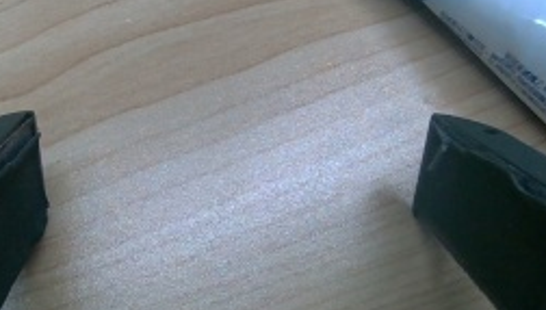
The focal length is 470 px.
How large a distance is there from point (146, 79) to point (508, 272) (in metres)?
0.084

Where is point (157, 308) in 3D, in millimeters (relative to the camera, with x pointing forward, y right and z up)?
(93, -23, -31)

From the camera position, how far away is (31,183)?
0.266ft

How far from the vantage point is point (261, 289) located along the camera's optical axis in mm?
98

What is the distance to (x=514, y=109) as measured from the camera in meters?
0.125

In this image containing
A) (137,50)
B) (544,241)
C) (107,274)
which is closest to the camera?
(544,241)

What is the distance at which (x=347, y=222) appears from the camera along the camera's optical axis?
0.107m

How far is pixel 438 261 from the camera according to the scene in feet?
0.349

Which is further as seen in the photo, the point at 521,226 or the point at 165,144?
the point at 165,144

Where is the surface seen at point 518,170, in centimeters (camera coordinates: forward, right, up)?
(7.4, 3.5, -0.2)

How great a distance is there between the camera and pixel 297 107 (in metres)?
0.116

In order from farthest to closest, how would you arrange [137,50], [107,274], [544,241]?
[137,50], [107,274], [544,241]

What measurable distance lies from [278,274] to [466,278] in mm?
40

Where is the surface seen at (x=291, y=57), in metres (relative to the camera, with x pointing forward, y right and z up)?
(0.122, 0.004, 0.025)

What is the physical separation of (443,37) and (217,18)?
0.060 meters

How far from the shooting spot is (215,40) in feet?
0.396

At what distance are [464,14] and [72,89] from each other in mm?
95

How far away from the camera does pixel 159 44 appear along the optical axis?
0.386ft

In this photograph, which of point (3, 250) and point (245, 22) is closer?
point (3, 250)

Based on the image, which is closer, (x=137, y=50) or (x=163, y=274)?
(x=163, y=274)

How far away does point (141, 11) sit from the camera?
121 mm

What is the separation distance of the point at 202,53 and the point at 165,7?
18 millimetres

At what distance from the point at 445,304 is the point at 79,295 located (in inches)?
2.95
